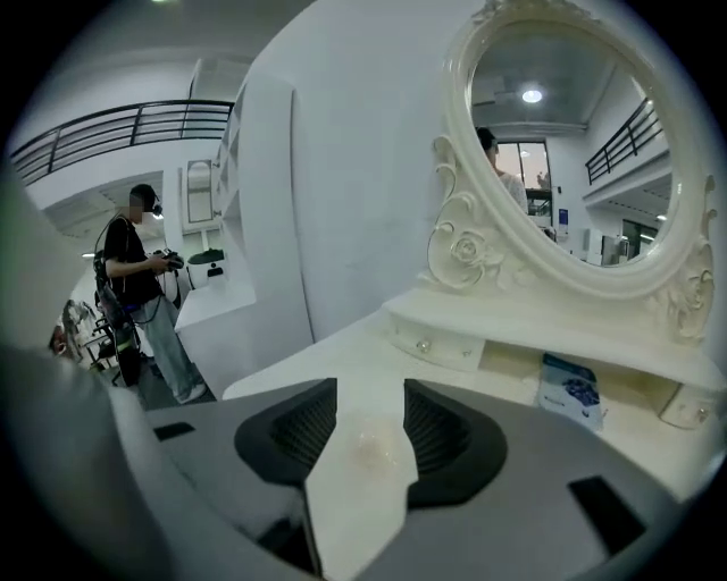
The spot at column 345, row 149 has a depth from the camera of 457 mm.
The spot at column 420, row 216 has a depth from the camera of 377 mm.
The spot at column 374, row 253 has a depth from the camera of 504 mm.
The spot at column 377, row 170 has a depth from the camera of 413 mm.
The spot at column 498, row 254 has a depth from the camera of 258 mm.
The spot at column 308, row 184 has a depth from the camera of 626 mm.
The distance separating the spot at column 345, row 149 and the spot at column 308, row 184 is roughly 244 mm.
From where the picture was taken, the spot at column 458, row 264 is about 307 mm away.
